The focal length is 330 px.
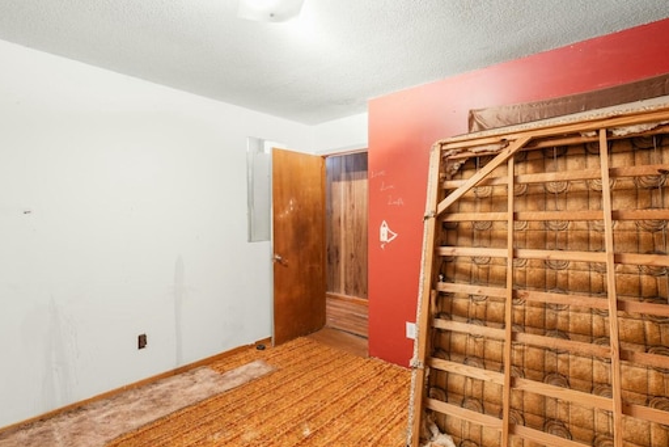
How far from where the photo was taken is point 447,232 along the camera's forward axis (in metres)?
2.04

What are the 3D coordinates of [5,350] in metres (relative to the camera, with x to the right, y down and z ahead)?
(-2.06, 0.79, 1.99)

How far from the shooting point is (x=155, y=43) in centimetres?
203

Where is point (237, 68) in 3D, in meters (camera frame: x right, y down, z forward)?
(-0.73, -1.15, 2.41)

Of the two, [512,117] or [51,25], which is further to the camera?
[512,117]

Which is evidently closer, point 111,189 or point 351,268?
point 111,189

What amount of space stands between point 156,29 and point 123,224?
1.45m

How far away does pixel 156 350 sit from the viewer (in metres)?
2.71

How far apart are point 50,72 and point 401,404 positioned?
335 cm

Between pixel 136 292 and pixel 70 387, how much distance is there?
0.73 metres

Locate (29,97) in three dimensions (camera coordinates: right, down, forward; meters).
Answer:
(-2.00, -0.83, 2.06)

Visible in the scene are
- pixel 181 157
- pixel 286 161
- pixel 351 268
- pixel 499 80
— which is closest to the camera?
pixel 499 80

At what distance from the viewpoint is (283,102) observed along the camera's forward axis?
3203mm

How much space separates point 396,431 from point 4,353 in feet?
8.16

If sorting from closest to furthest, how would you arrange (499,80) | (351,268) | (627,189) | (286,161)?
(627,189), (499,80), (286,161), (351,268)

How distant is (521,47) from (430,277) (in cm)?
163

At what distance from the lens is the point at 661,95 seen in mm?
1875

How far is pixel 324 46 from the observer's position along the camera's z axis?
6.94ft

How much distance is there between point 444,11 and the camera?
178 centimetres

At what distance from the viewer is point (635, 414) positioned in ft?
4.66

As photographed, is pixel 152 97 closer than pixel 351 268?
Yes

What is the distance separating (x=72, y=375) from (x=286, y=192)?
2.29 m

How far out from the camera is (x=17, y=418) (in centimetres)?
205
